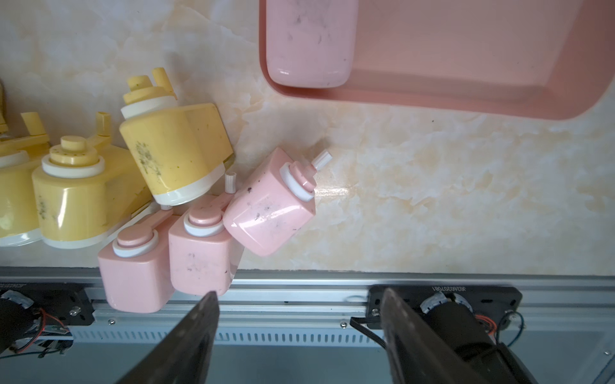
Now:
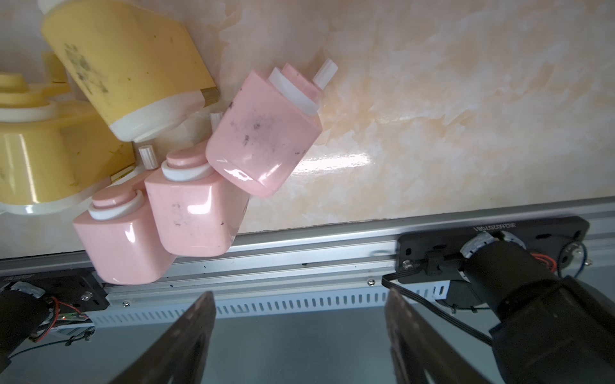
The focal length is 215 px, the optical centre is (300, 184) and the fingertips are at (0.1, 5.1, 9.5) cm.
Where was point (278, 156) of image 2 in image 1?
[279, 230]
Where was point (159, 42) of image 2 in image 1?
[200, 132]
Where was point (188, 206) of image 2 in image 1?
[201, 257]
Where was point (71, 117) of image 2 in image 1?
[114, 170]
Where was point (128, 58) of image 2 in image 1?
[181, 153]
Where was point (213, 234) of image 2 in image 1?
[217, 279]
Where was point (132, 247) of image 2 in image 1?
[144, 282]
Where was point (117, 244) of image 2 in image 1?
[132, 278]
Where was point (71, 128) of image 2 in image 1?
[113, 180]
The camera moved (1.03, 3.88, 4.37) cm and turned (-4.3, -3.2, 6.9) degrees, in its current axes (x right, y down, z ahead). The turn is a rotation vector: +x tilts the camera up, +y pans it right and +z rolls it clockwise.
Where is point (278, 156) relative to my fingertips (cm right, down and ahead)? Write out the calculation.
Match in image 1: (279, 230)
Lens distortion: small, but non-square pixels can throw off triangulation
Estimated depth ≈ 13.4 cm
Right of the camera = (x − centre x) × depth ÷ focal length = (278 − 300) × 13.4 ÷ 215 = -1.4 cm
Down from the camera = (y − centre y) × depth ÷ focal length = (156 − 184) × 13.4 ÷ 215 = -1.7 cm
From the fingertips = (right, down, depth) − fingertips = (-1.4, -1.7, 13.4) − (0.1, 5.1, 9.5) = (-1.5, -6.8, 3.9) cm
Between the fingers? no
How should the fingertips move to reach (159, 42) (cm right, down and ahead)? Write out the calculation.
Match in image 1: (200, 132)
Lens distortion: small
With the camera's turn undone = (200, 132) rotated by (4.3, 3.2, -6.9) degrees = (206, 128)
Shift in y = 128 − 42 = 86 px
Pixels from centre = 128 − 184 = -56 px
Depth = (focal length × move down − pixels from centre × move ahead) ÷ shift = (215 × 3.88 − (-56) × 4.37) ÷ 86 = (834.2 − (-244.72)) ÷ 86 = 1078.92 ÷ 86 = 12.5 cm
Right of the camera ≈ -8.2 cm
Down from the camera ≈ -7.6 cm
From the fingertips = (right, down, depth) − fingertips = (-8.2, -7.6, 12.5) − (0.1, 5.1, 9.5) = (-8.3, -12.7, 3.0) cm
Between the fingers? no
